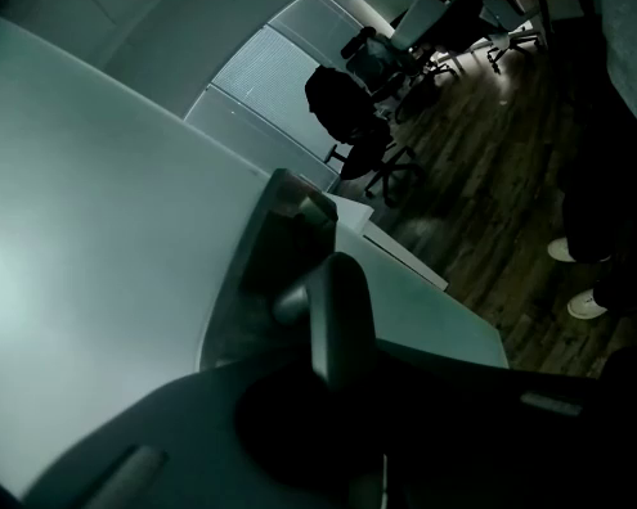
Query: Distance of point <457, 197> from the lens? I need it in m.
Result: 1.050 m
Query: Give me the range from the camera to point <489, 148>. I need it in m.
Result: 0.915 m
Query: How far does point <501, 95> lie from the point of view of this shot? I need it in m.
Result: 0.878 m
